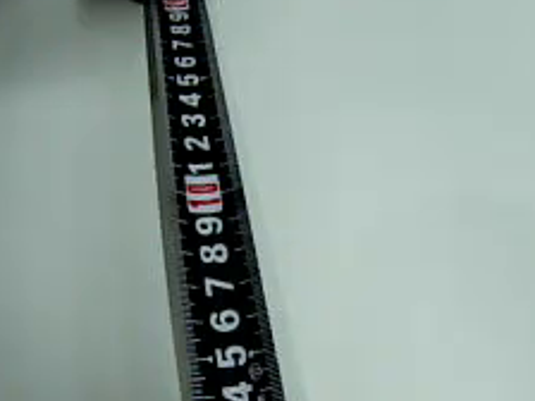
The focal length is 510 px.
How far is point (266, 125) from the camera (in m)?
0.172
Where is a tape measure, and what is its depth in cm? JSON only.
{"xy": [228, 366], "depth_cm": 12.0}
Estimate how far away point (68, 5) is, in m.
0.201
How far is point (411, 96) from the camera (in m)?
0.177
